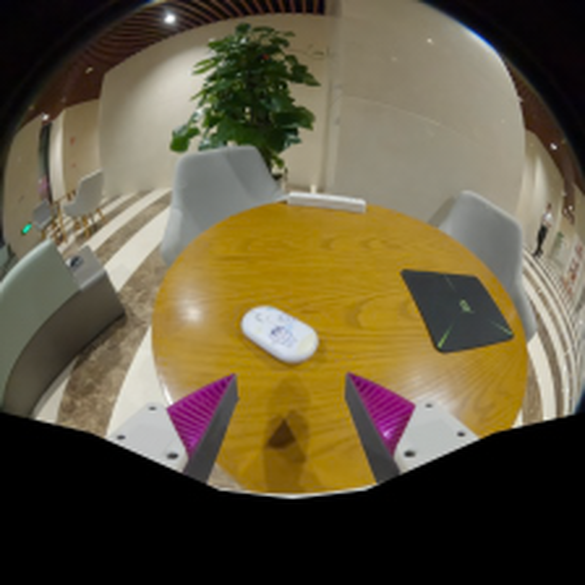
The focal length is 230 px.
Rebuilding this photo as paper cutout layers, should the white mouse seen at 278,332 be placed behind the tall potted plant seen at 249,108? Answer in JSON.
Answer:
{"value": "no"}
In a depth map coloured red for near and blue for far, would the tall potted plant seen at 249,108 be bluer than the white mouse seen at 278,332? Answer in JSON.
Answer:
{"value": "yes"}
